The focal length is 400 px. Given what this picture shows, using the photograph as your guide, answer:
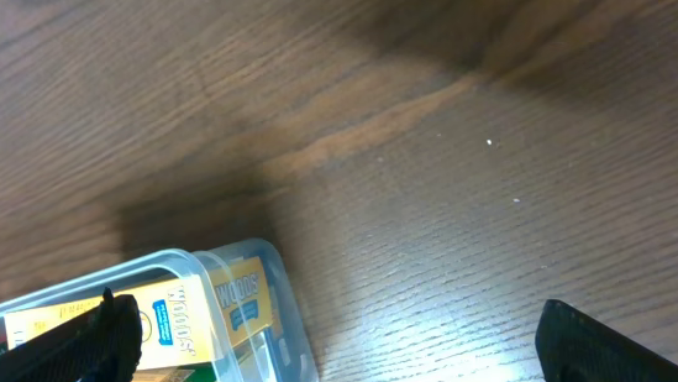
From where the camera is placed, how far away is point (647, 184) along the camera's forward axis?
7.99 inches

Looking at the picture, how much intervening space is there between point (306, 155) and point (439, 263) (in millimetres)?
105

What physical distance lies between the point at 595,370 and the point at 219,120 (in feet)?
0.826

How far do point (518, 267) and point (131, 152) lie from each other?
27.6cm

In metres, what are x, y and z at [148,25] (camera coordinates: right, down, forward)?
(-0.138, -0.120, 0.286)

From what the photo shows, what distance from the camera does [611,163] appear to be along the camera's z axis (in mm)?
207

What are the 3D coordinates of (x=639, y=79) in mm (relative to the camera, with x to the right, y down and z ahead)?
(152, -56, 200)

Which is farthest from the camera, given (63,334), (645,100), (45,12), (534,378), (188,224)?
(45,12)

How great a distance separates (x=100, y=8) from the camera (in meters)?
0.298

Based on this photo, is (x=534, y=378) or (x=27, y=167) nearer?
(x=534, y=378)

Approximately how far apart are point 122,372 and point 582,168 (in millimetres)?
221

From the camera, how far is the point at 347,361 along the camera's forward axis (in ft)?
0.850

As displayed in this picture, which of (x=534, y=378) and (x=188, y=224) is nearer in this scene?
(x=534, y=378)

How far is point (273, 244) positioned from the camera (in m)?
0.269

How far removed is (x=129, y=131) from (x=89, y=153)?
0.043 m

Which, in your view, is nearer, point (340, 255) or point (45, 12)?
point (340, 255)

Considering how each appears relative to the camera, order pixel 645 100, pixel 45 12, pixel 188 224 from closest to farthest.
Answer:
pixel 645 100, pixel 188 224, pixel 45 12

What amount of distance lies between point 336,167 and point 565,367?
18.2 cm

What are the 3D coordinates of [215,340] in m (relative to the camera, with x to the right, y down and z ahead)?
(-0.057, 0.069, 0.186)

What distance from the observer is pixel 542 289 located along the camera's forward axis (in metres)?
0.221

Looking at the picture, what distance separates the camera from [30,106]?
0.327 m

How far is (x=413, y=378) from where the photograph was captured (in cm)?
24.7

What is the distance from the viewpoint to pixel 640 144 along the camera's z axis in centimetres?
20.2
